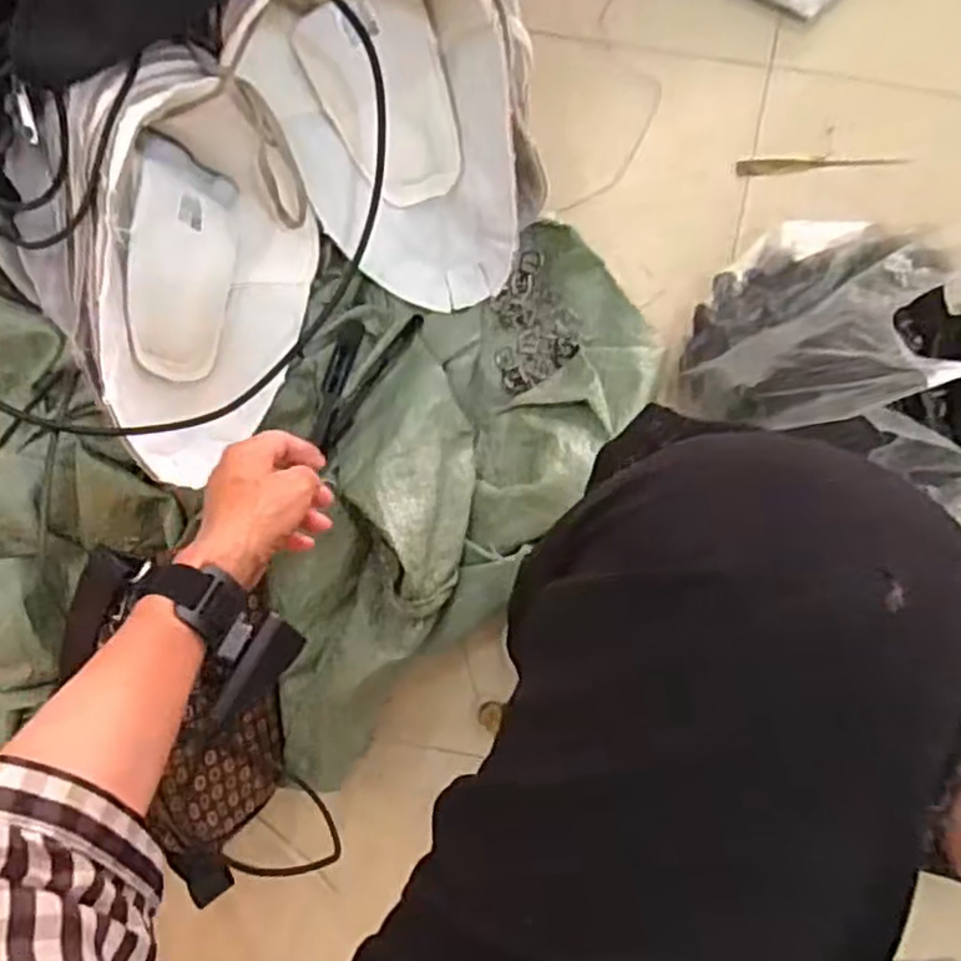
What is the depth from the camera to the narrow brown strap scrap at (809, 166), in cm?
65.0
